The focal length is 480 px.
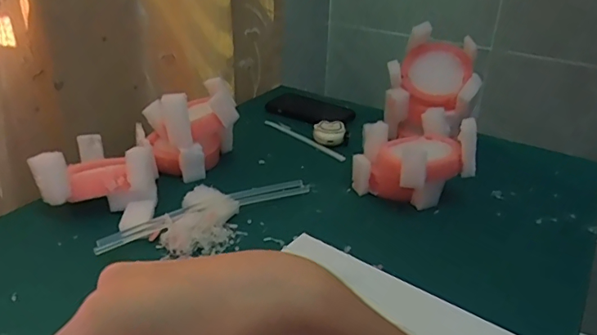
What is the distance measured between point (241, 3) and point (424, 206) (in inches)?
22.68

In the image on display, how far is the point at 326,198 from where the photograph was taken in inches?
24.48

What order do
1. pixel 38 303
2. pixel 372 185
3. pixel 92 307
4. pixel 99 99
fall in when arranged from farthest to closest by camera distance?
pixel 99 99, pixel 372 185, pixel 38 303, pixel 92 307

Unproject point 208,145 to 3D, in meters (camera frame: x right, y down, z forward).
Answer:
(-0.125, -0.030, 0.669)

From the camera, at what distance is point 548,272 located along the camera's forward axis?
61.3 centimetres

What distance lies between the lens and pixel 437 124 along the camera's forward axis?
2.045 feet

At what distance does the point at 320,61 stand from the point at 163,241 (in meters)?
0.87

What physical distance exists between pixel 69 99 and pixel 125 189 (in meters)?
0.24

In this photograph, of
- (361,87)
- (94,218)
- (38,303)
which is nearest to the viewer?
(38,303)

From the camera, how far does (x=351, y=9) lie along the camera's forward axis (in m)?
1.21

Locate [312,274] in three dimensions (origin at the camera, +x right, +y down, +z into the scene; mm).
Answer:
(6, 43, 194)

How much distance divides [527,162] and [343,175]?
0.26 m

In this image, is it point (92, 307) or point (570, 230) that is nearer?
point (92, 307)

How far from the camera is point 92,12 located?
71.3cm

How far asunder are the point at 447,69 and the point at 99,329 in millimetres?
658

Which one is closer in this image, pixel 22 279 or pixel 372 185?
pixel 22 279

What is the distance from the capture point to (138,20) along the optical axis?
0.76m

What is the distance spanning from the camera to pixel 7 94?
63.3 centimetres

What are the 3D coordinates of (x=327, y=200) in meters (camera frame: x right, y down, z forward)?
(0.037, 0.042, 0.621)

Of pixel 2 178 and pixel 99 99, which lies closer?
pixel 2 178

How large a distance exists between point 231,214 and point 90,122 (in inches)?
13.24

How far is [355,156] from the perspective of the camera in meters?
0.62

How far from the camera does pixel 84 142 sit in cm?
62.5
